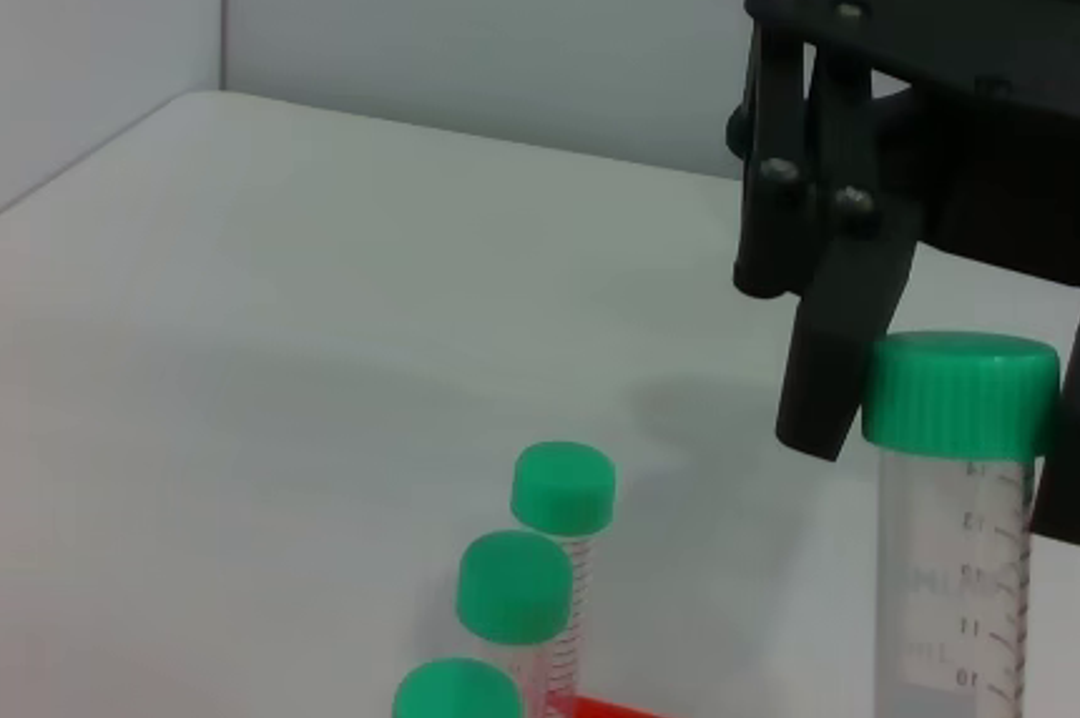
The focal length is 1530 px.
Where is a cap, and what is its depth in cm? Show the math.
Pixel: (513, 593)
Edge pixels: (458, 587), (571, 587)
Apparent size = 571 - 458 = 113 px
Physical size: about 2.0 cm
Depth = focal length * physical size / apparent size = 1530 * 2.0 / 113 = 27.1 cm
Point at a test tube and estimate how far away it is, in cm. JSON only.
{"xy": [458, 709], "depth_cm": 23.5}
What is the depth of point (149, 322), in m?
0.574
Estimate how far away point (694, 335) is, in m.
0.619
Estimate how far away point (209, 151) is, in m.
0.739
